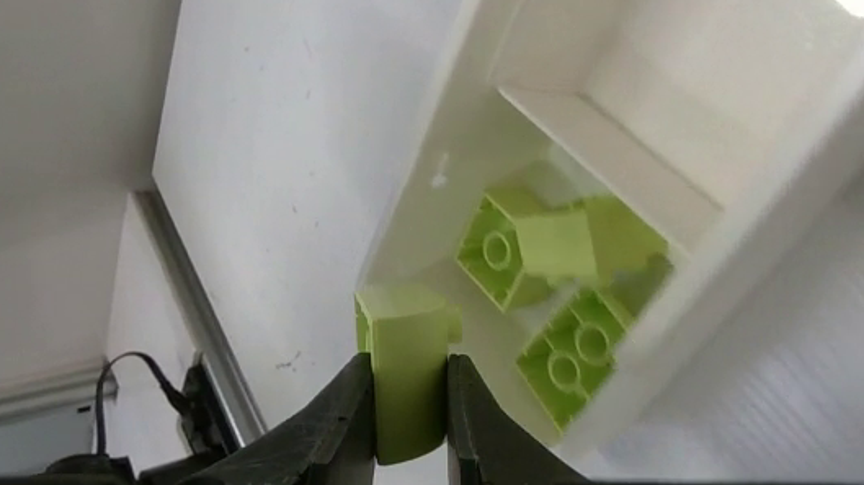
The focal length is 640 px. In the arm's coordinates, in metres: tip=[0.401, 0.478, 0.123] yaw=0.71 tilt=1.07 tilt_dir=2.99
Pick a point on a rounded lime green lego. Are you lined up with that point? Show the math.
Rounded lime green lego: pixel (407, 324)
Where the gripper would land if lowered vertically: (613, 324)
Error right in the picture ≈ 0.010 m (as if seen from straight overhead; perspective puts the point's pixel left of the landing spot)
Error up in the picture ≈ 0.013 m
Picture right, in the arm's axes = (cos(yaw), sin(yaw)) = (cos(0.71), sin(0.71)) = (0.758, 0.652)
Picture up, in the arm's axes = (-sin(yaw), cos(yaw)) = (-0.652, 0.758)
Move = error right × picture right + error up × picture up = 0.010 × (0.758, 0.652) + 0.013 × (-0.652, 0.758) = (-0.001, 0.016) m
Goal = tip + move = (0.401, 0.478) + (-0.001, 0.016) = (0.400, 0.494) m
Distance to move = √((-0.001)² + 0.016²) = 0.016 m
Lined up (within 0.02 m)? 0.016 < 0.02, so yes
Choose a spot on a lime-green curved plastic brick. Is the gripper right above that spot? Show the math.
Lime-green curved plastic brick: pixel (490, 253)
Where the gripper would land if lowered vertically: (613, 324)
Error right in the picture ≈ -0.050 m
Error up in the picture ≈ 0.018 m
Picture right, in the arm's axes = (cos(yaw), sin(yaw)) = (cos(0.71), sin(0.71)) = (0.758, 0.652)
Picture up, in the arm's axes = (-sin(yaw), cos(yaw)) = (-0.652, 0.758)
Move = error right × picture right + error up × picture up = -0.050 × (0.758, 0.652) + 0.018 × (-0.652, 0.758) = (-0.050, -0.019) m
Goal = tip + move = (0.401, 0.478) + (-0.050, -0.019) = (0.351, 0.459) m
Distance to move = √((-0.050)² + (-0.019)²) = 0.053 m
Lined up (within 0.02 m)? 0.053 ≥ 0.02, so no
